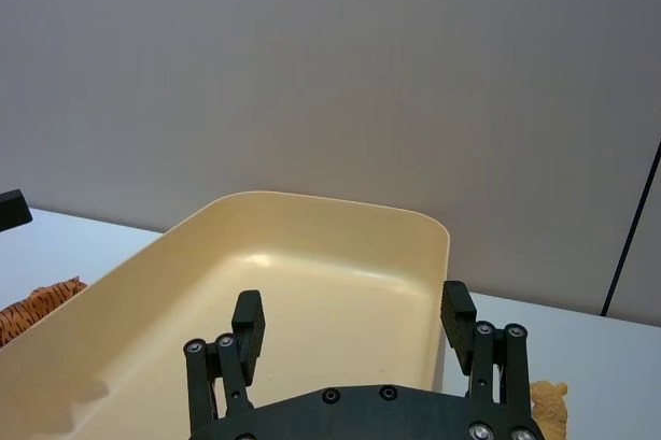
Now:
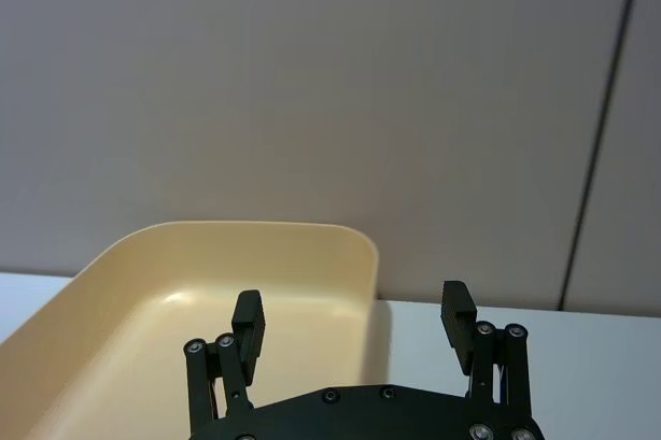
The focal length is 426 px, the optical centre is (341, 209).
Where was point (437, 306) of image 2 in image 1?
[490, 298]
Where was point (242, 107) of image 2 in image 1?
[351, 96]
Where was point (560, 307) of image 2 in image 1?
[603, 312]
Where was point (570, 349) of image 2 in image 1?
[613, 347]
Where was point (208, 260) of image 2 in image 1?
[290, 230]
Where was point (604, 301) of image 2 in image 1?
[647, 313]
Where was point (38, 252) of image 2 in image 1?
[134, 208]
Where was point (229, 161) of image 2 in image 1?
[328, 143]
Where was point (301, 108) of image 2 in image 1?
[402, 102]
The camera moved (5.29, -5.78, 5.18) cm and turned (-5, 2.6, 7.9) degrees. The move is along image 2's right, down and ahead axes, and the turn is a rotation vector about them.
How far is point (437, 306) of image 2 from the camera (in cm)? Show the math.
Match in image 1: (490, 298)
Lens distortion: small
With the camera's turn undone = (490, 298) rotated by (5, -2.6, -7.9) degrees = (475, 240)
Shift in y = 240 - 306 = -66 px
Pixels from centre = 240 - 209 = 31 px
Depth = (focal length * move down - pixels from centre * move ahead) / shift = (426 * (-5.78) - 31 * 5.18) / (-66) = (-2462.28 - 160.58) / (-66) = -2622.86 / (-66) = 39.7 cm
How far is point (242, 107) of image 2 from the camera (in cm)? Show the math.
Match in image 1: (351, 96)
Lens distortion: small
With the camera's turn undone = (351, 96) rotated by (5, -2.6, -7.9) degrees = (313, 56)
Shift in x = 313 - 242 = 71 px
Pixels from centre = 313 - 341 = -28 px
Depth = (focal length * move right - pixels from centre * move ahead) / shift = (426 * 5.29 - (-28) * 5.18) / 71 = (2253.54 - (-145.04)) / 71 = 2398.58 / 71 = 33.8 cm
